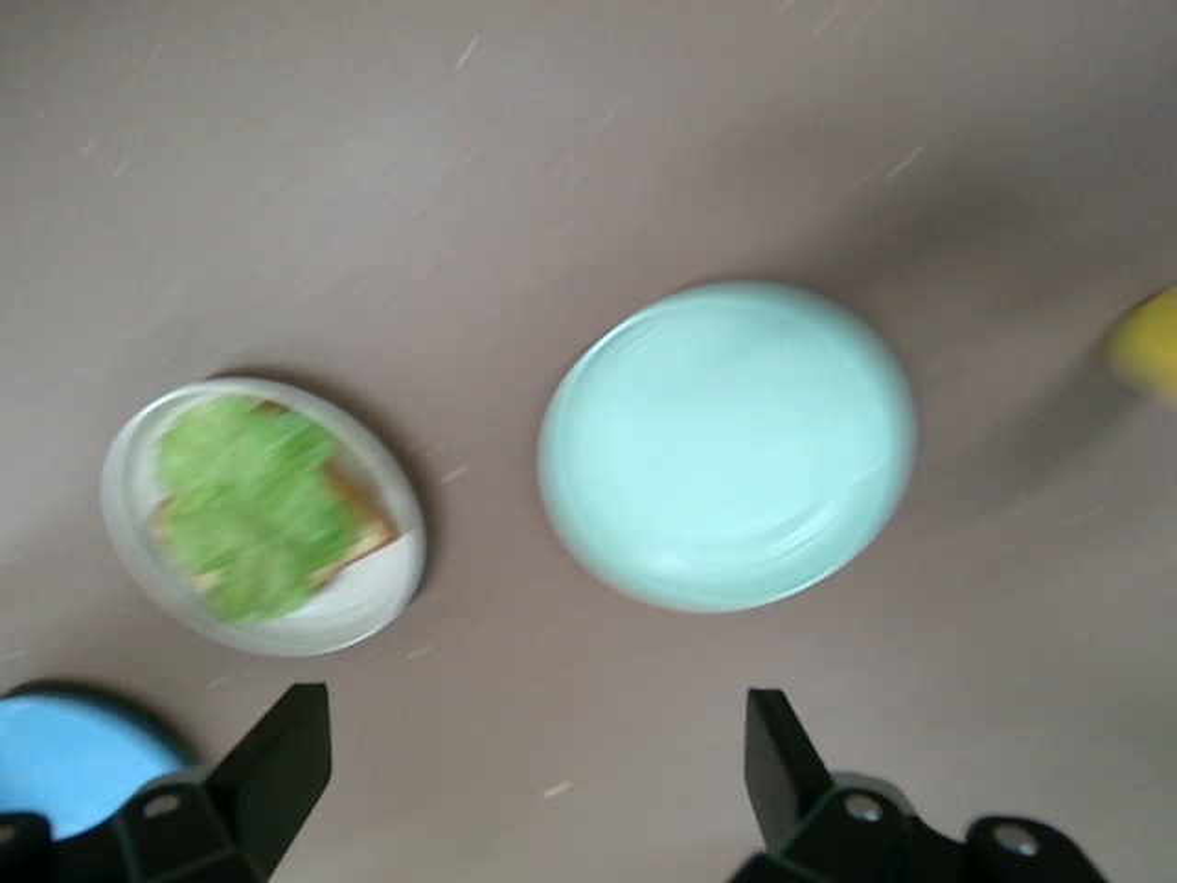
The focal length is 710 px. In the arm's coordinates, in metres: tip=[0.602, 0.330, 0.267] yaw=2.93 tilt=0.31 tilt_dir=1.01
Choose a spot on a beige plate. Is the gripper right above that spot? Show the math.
Beige plate: pixel (129, 497)
Spot straight below the gripper: (619, 367)
Gap right in the image ≈ -0.317 m
Gap up in the image ≈ -0.091 m
Image right, in the arm's axes = (cos(yaw), sin(yaw)) = (cos(2.93), sin(2.93)) = (-0.978, 0.210)
Image up, in the arm's axes = (-sin(yaw), cos(yaw)) = (-0.210, -0.978)
Move = gap right × image right + gap up × image up = -0.317 × (-0.978, 0.210) + (-0.091) × (-0.210, -0.978) = (0.329, 0.022) m
Goal = tip + move = (0.602, 0.330) + (0.329, 0.022) = (0.931, 0.352) m
Distance to move = √(0.329² + 0.022²) = 0.330 m
Lined up (within 0.02 m)? 0.330 ≥ 0.02, so no
